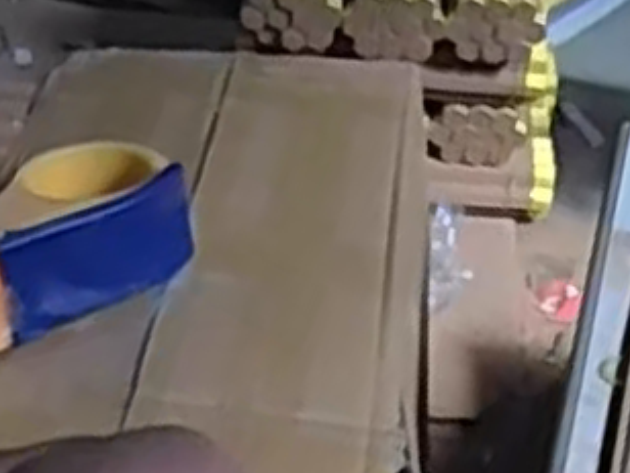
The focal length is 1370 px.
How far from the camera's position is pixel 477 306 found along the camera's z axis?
4.306ft

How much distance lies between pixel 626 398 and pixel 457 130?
30.73 inches

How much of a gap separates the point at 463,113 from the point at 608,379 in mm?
761

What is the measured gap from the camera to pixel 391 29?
1.300m

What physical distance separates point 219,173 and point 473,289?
1.781 feet

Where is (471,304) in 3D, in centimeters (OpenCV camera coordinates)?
(15.0, 6.5, 131.0)

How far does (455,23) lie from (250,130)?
1.609 ft

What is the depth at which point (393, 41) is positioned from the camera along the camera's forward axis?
1.304 m

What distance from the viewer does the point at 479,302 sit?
1.317 m

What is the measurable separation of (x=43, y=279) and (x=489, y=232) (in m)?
0.772

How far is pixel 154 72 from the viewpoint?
0.920 m

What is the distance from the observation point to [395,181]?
843mm

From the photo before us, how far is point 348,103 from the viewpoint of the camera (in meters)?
0.893

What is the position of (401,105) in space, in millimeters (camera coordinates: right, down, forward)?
(57, -85, 891)

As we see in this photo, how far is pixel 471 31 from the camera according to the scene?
1306mm

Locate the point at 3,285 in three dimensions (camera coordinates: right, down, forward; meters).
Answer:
(-0.153, 0.024, 0.686)

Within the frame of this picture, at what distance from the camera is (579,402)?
63.3 cm
